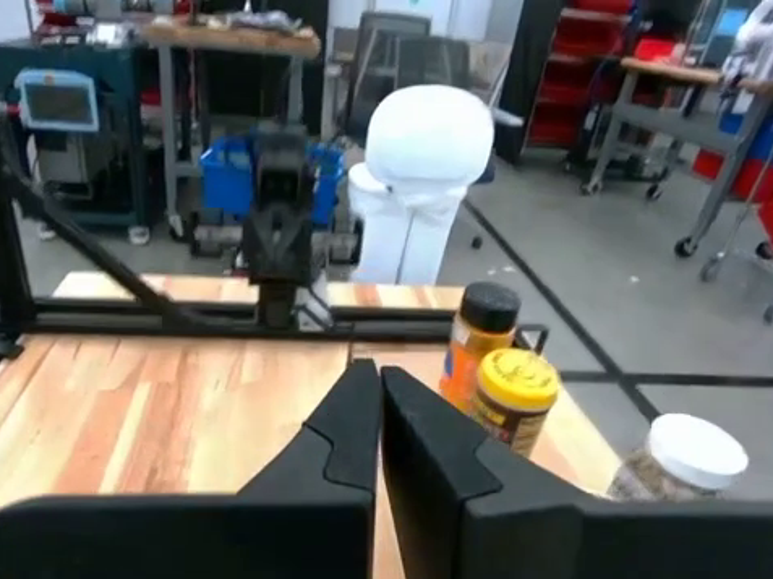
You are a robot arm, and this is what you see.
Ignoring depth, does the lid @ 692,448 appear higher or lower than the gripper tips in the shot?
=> lower
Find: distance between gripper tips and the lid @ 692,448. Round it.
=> 0.26m
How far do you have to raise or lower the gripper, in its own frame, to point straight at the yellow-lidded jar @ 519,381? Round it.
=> 0.11m down
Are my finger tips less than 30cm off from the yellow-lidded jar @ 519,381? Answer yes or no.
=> yes
